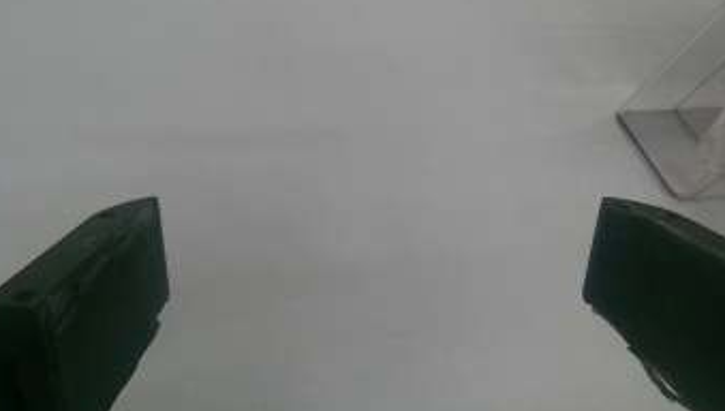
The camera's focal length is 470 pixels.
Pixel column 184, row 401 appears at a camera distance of 5.2 inches.
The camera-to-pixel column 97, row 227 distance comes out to 3.0 inches.
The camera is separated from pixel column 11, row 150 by 6.3 inches.
